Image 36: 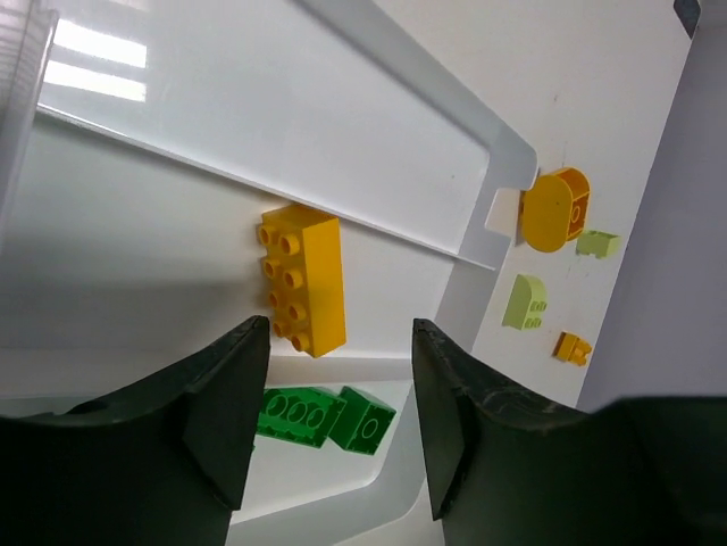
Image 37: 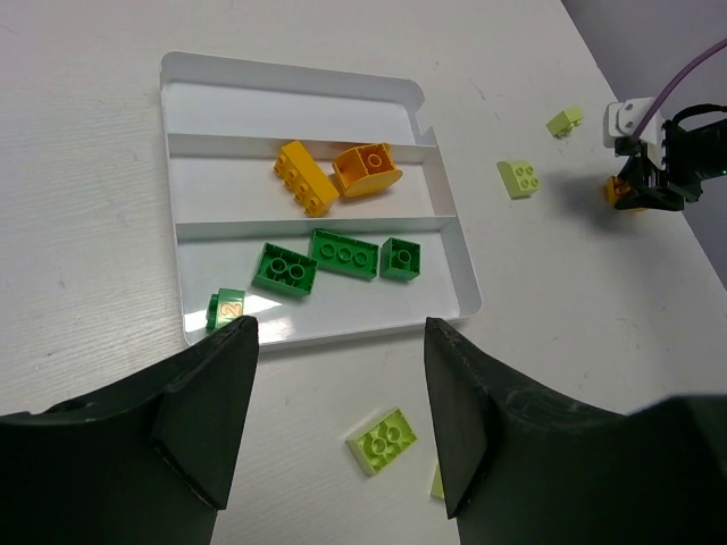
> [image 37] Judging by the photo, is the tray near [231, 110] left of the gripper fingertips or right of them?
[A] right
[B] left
[B]
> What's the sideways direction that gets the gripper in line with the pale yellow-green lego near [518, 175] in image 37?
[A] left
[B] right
[B]
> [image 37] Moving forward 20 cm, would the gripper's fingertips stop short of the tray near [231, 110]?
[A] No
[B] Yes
[B]
